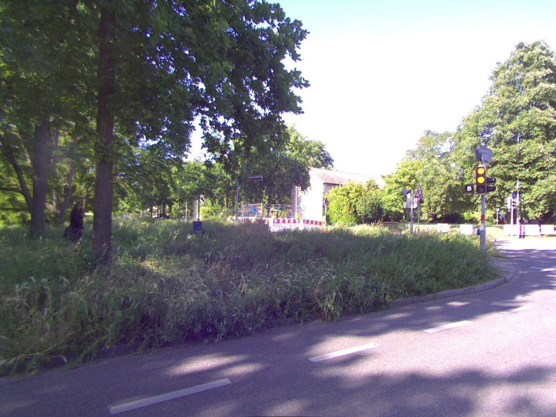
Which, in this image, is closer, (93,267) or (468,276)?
(93,267)

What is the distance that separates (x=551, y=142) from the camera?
26.5 m

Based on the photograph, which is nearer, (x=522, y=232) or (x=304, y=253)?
(x=304, y=253)

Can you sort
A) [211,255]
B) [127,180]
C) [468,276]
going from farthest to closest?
[127,180], [468,276], [211,255]

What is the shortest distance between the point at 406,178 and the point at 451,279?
35001 millimetres

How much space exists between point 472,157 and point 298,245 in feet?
21.7

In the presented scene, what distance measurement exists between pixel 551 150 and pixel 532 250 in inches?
644

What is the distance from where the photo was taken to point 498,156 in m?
28.0

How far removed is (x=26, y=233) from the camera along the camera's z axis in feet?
39.5

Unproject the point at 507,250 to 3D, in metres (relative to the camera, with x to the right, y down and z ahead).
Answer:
(10.34, 1.83, 15.19)

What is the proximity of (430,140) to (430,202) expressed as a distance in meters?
21.9

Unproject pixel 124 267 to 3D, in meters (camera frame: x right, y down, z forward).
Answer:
(-2.71, 1.00, 6.09)

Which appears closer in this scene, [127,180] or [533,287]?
[533,287]

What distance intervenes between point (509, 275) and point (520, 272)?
855 mm

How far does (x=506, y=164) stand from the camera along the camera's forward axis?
28.4 meters

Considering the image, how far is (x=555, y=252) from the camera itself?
1465 centimetres

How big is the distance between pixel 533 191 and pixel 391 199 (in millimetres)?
22339

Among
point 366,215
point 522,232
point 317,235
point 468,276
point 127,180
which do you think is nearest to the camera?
point 468,276

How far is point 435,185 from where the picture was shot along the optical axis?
3160 centimetres

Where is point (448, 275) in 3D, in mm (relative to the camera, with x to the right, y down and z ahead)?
(3714, 1405, 7380)

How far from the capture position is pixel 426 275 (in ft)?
23.6

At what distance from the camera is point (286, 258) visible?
7.27 meters

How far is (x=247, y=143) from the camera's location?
23.4ft
